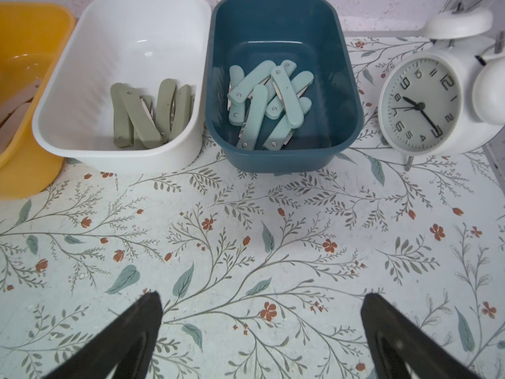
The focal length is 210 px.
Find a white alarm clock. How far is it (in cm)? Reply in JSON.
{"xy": [463, 88], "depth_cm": 18.1}
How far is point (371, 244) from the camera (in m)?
0.239
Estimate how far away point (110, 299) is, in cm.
21.4
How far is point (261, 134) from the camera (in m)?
0.285
